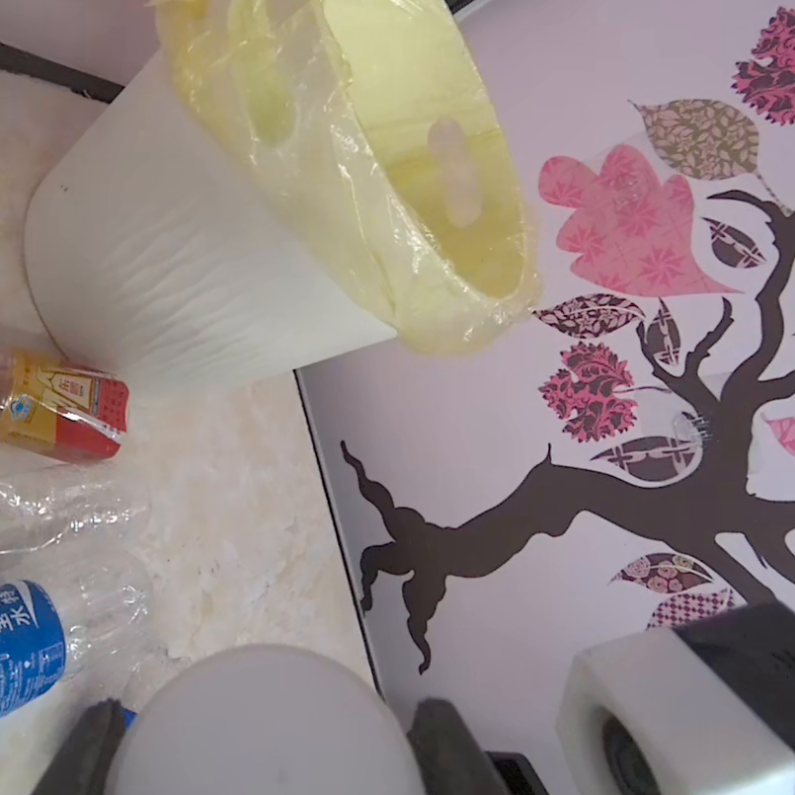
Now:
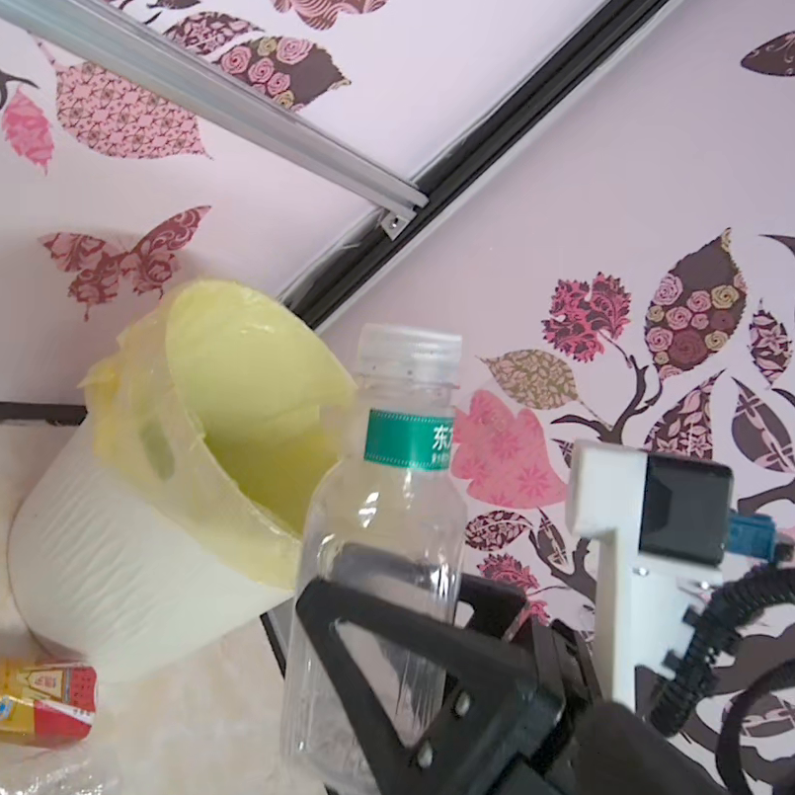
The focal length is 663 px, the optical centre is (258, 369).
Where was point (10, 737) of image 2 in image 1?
[26, 442]
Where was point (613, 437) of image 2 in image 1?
[789, 224]
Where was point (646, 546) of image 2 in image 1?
moved
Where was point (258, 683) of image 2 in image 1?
[285, 436]
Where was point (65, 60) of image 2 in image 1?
out of view
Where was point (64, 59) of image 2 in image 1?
out of view
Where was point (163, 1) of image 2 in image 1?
out of view
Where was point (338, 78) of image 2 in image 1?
out of view
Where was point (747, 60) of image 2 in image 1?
out of view
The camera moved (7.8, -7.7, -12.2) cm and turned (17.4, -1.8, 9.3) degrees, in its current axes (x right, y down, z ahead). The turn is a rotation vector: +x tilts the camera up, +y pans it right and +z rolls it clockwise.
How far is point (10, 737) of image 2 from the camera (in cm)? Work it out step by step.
In image 1: (26, 442)
Lens distortion: small, but non-square pixels can throw off triangulation
Depth ≈ 52.6 cm
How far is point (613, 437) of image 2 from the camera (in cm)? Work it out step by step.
In image 1: (789, 224)
Lens distortion: small, but non-square pixels can throw off triangulation
Depth ≈ 64.7 cm
